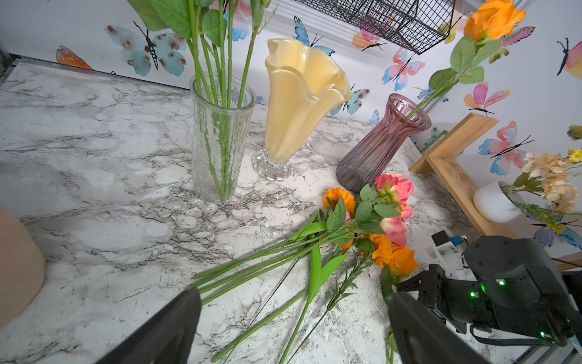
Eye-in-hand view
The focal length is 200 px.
**In a pixel editor, which arrow, left or right, would you hold to drag a marker placed on the long green rose stem at pixel column 302, row 293 over to the pink rose at pixel column 393, row 225?
(A) left
(B) right**
B

**Which direction, right or left, in the image should the long green rose stem at pixel column 302, row 293 be carried to place it onto the pink rose at pixel column 393, row 225?
(A) right
(B) left**
A

**Which of the long green rose stem at pixel column 302, row 293 or the pink rose at pixel column 393, row 225 would a wiper moving upward from the image's bottom border reach sooner?
(A) the pink rose
(B) the long green rose stem**
B

